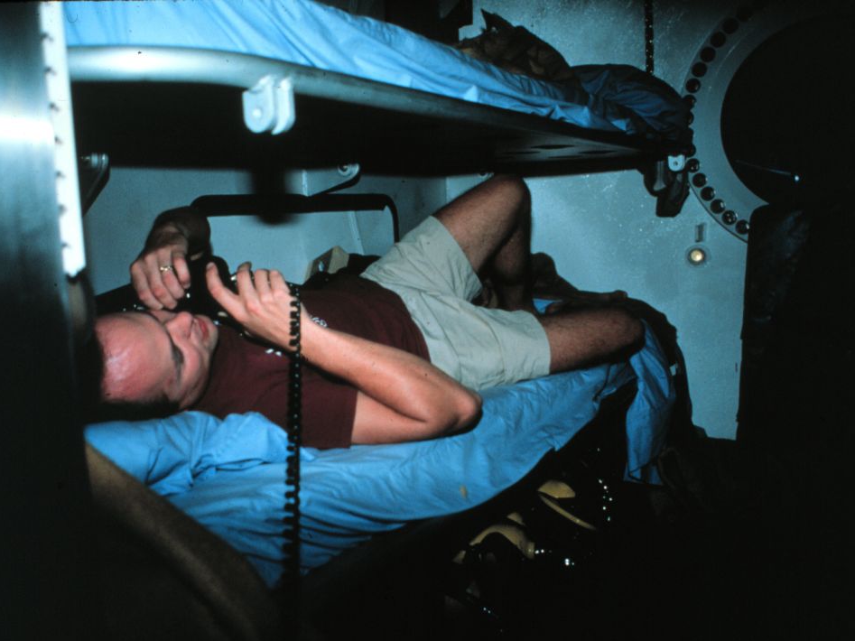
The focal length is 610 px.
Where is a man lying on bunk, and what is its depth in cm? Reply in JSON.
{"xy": [357, 328], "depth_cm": 117.4}
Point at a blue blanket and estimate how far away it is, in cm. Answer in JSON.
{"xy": [374, 476], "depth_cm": 89.1}
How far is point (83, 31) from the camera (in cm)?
63.3
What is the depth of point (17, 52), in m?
0.479
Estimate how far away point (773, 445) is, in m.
1.404
